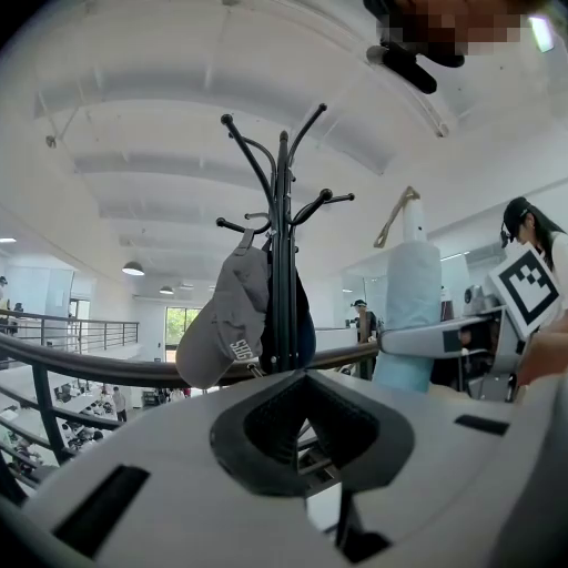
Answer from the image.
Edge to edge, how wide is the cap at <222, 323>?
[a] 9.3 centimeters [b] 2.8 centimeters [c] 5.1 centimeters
[a] 9.3 centimeters
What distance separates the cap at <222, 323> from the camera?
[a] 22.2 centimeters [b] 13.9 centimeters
[a] 22.2 centimeters
